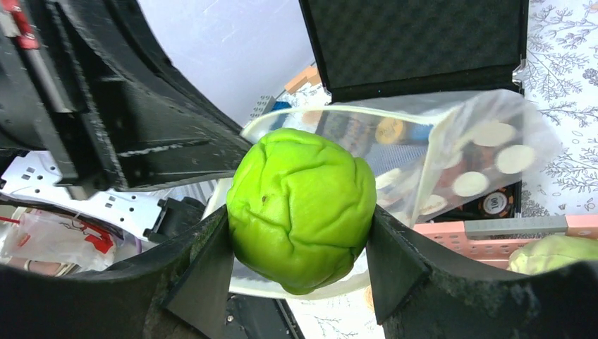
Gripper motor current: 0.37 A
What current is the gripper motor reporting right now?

0.37 A

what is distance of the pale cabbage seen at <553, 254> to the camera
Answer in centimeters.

It's roughly 24.5 cm from the lens.

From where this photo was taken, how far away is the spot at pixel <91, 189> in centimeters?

About 16.0 cm from the camera.

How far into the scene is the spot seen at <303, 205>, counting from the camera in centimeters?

Depth: 10.8 cm.

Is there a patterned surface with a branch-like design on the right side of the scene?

Yes, there is.

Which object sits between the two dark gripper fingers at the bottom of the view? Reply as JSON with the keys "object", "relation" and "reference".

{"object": "round green object", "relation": "between", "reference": "dark gripper fingers"}

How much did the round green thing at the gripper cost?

The photo can't tell me what it cost.

